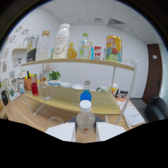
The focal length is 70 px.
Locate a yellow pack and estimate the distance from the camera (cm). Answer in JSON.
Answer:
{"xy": [113, 48], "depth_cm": 15.5}

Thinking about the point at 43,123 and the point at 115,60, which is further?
the point at 43,123

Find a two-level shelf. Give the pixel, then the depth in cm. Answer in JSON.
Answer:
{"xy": [75, 61], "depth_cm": 16.6}

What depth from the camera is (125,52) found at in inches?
64.50

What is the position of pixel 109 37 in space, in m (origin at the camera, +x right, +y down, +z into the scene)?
(0.080, -0.146, 0.150)

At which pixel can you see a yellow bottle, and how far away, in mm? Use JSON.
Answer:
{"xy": [72, 50], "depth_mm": 278}

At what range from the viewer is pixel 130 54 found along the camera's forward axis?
1.623 meters

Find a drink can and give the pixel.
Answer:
[33, 48]

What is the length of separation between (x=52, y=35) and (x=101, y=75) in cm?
190.7

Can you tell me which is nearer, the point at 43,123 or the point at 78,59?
the point at 78,59

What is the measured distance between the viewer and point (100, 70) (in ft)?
6.337

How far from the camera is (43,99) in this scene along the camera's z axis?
24.5cm

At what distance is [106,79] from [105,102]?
183.5 centimetres

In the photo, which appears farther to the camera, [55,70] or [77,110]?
[55,70]

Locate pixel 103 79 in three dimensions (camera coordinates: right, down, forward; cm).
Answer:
(62.7, -14.6, 200.9)

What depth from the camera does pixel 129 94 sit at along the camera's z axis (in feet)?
0.566

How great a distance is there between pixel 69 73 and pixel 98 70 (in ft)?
3.073

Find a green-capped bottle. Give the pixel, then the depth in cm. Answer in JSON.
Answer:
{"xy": [85, 45], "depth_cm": 17.0}

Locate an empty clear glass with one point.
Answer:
[55,121]

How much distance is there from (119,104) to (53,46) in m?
1.987

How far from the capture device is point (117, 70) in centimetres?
186.6

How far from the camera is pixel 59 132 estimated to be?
0.060m

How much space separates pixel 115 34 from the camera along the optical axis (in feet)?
4.873
